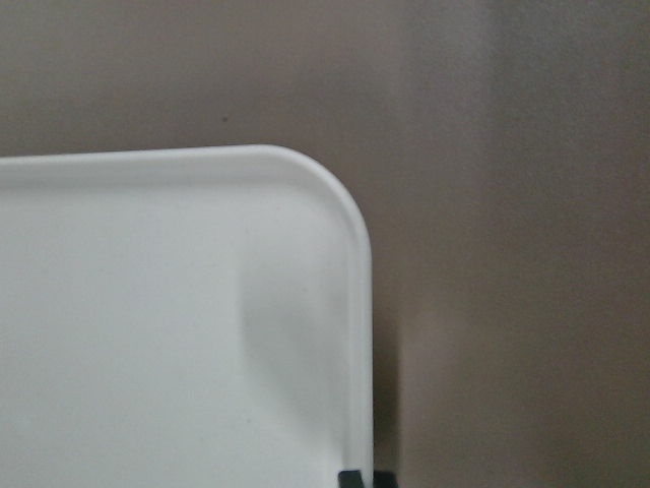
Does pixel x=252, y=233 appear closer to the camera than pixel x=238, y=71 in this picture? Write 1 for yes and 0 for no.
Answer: 1
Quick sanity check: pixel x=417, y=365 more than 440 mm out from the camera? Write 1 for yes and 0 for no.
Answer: 0
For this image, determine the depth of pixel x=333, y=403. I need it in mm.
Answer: Relative to the camera, pixel x=333, y=403 sits at a depth of 205 mm.
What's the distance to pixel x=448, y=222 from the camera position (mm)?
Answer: In this image, the depth of pixel x=448, y=222 is roughly 229 mm.
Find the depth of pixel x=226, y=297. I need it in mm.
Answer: The camera sees pixel x=226, y=297 at a depth of 211 mm.
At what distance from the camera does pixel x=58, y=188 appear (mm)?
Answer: In camera coordinates, pixel x=58, y=188 has a depth of 221 mm.
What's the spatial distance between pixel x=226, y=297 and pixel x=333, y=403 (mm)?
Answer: A string stretched from pixel x=226, y=297 to pixel x=333, y=403 would measure 66 mm.
